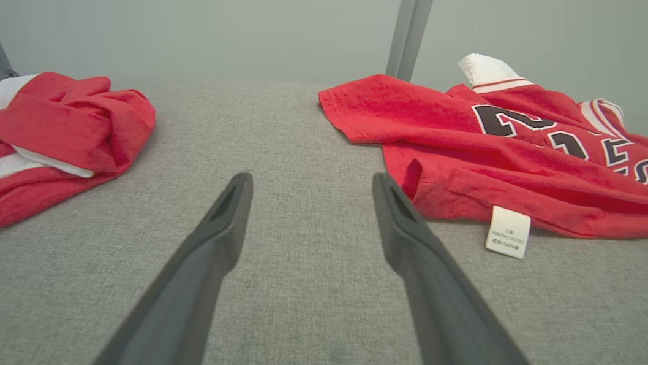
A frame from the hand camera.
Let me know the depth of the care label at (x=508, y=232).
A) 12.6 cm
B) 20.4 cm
B)
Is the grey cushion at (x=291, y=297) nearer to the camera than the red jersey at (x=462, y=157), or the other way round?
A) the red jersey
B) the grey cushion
B)
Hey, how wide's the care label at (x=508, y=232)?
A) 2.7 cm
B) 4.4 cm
A)
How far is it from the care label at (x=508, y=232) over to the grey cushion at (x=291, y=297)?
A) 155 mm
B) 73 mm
A)
